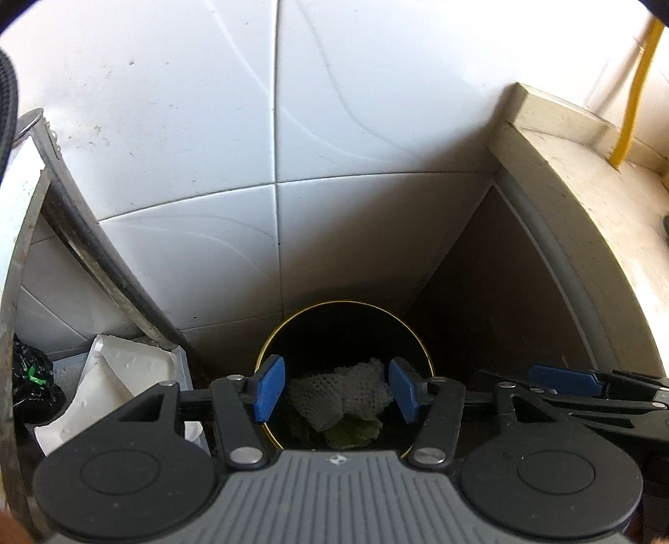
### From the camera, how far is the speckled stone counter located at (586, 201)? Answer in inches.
7.1

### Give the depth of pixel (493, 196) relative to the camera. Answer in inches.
11.8

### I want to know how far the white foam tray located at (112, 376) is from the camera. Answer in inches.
12.2

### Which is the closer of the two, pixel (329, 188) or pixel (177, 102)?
pixel (177, 102)

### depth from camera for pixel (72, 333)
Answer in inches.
13.2

